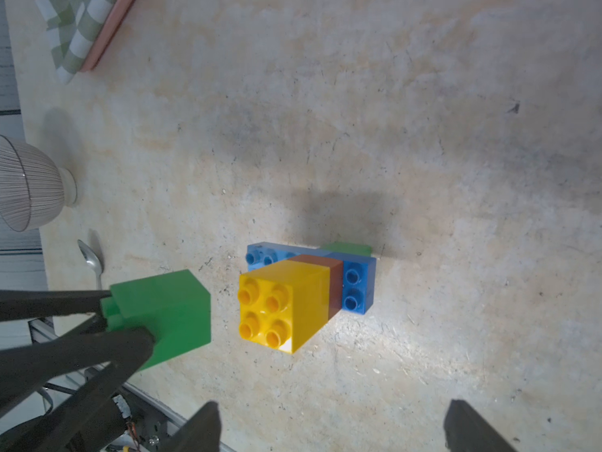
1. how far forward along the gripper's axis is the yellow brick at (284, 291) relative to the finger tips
1.6 inches
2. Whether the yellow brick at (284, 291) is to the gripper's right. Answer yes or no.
no
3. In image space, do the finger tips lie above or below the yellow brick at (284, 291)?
below
